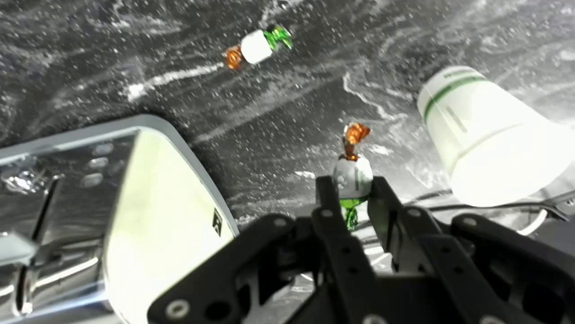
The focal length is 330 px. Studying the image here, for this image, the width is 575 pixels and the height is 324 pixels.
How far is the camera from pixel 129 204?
23.9 centimetres

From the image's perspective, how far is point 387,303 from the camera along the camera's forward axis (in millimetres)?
76

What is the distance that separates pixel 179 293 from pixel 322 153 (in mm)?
291

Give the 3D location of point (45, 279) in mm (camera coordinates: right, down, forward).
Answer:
(-155, 74, 209)

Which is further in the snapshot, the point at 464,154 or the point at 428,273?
the point at 464,154

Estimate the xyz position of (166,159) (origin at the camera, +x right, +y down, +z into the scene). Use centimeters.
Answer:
(-10.8, -0.3, 28.8)

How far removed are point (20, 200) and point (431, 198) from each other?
449 millimetres

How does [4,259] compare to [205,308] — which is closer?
[205,308]

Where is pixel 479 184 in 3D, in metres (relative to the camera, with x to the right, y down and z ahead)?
(0.149, 0.017, 0.259)

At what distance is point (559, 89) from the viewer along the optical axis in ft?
1.131

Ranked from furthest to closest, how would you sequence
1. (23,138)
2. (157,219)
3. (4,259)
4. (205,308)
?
(23,138), (157,219), (4,259), (205,308)

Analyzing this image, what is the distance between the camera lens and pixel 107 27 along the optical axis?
24.7 centimetres

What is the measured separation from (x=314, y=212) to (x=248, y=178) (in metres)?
0.260

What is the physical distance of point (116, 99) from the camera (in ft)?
0.949

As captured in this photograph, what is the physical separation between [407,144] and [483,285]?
30.8 cm

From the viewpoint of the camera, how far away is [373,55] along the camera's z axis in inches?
11.40

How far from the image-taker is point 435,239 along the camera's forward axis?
0.336 ft

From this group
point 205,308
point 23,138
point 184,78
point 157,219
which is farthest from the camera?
point 23,138

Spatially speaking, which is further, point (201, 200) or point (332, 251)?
point (201, 200)

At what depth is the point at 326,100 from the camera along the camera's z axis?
1.041ft

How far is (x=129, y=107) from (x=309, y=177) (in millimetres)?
205

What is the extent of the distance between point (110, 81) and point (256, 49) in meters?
0.127

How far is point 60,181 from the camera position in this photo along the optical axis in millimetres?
258
